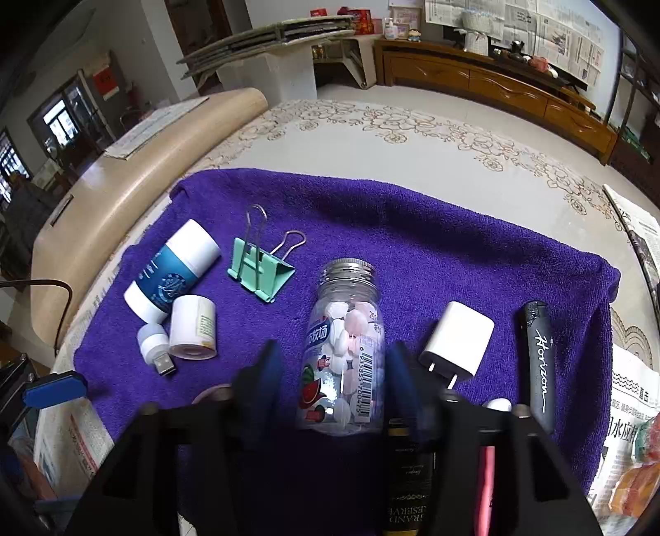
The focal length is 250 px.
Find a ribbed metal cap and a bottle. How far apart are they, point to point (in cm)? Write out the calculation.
Ribbed metal cap: pixel (347, 269), depth ≈ 12.2 cm
Bottle: pixel (340, 400), depth ≈ 8.7 cm
Difference in the image plane ≈ 5.1 cm
Depth difference = 12.2 - 8.7 = 3.5 cm
Distance = sqrt(difference in the image plane^2 + depth difference^2) = sqrt(5.1^2 + 3.5^2) = 6.2 cm
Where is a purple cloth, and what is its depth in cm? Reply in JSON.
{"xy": [434, 252], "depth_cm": 15.0}
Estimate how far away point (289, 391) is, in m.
0.122
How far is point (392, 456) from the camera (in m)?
0.092
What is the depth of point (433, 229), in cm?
14.1
